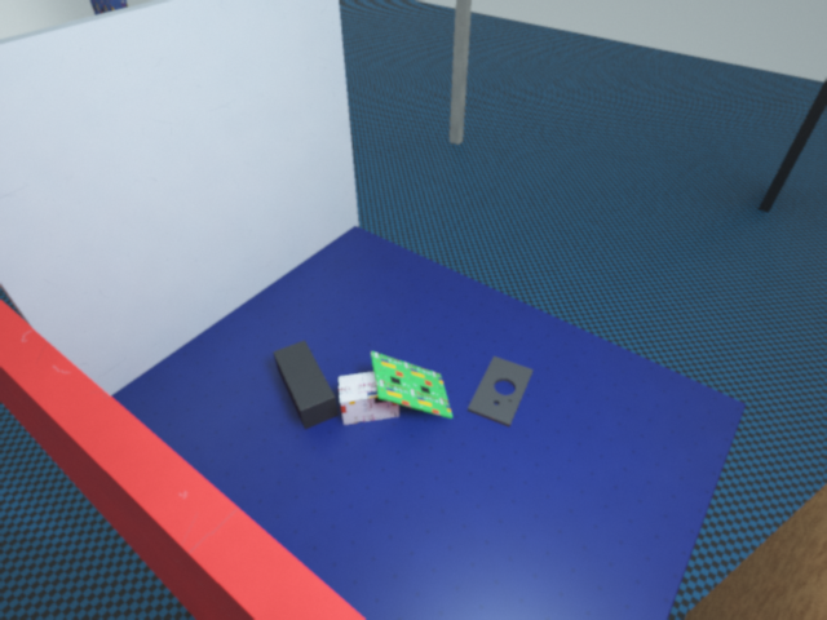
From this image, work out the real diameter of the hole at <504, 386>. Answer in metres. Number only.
0.037

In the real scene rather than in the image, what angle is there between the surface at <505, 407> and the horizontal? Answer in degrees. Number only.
1

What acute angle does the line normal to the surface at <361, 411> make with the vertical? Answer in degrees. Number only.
90

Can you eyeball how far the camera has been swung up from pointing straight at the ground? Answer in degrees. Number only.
46

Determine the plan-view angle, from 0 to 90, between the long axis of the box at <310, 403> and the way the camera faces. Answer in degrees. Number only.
28

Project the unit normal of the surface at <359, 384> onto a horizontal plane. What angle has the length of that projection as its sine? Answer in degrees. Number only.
0

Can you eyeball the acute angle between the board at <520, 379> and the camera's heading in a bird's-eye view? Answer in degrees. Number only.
26

